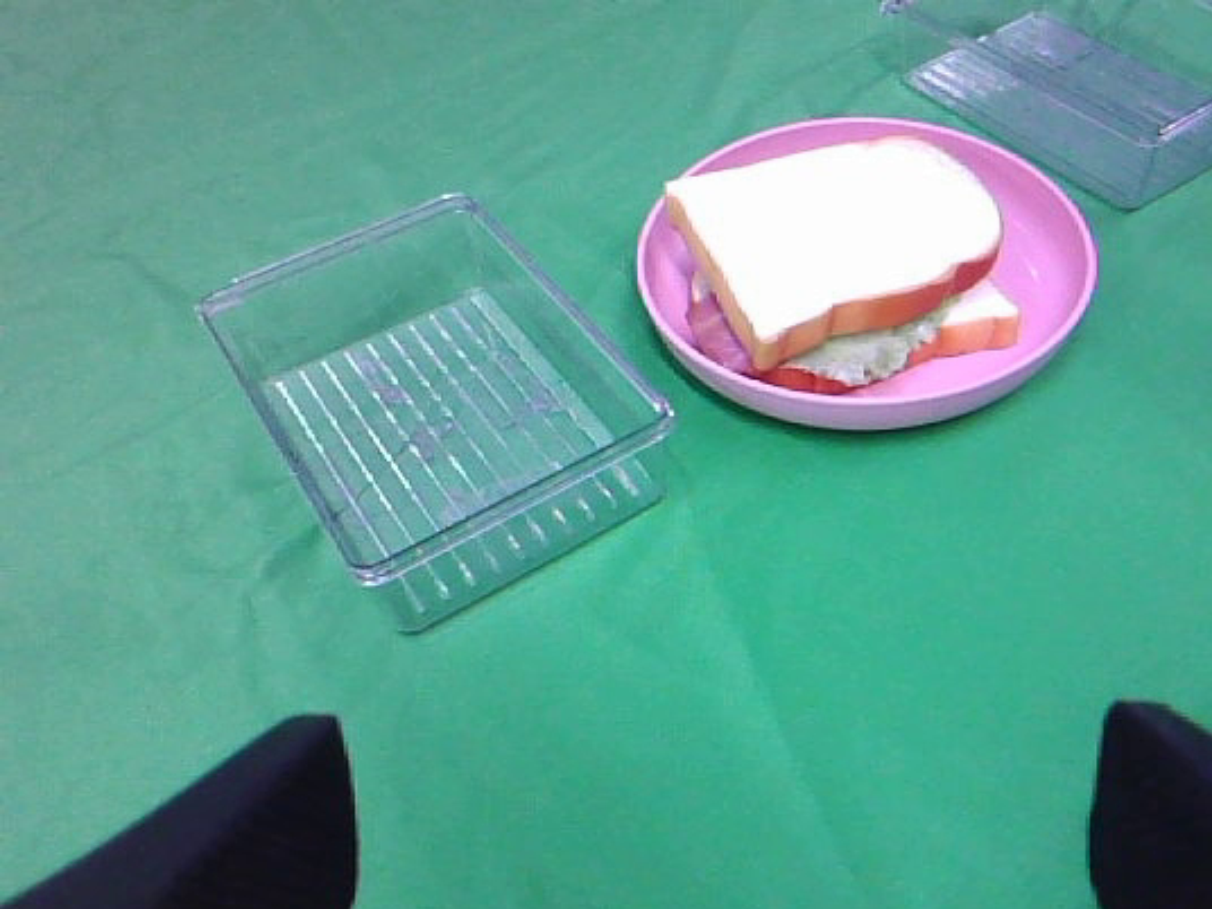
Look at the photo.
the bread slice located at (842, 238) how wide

Approx. 13.4 cm.

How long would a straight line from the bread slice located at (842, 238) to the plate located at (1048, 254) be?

Approx. 11.3 cm.

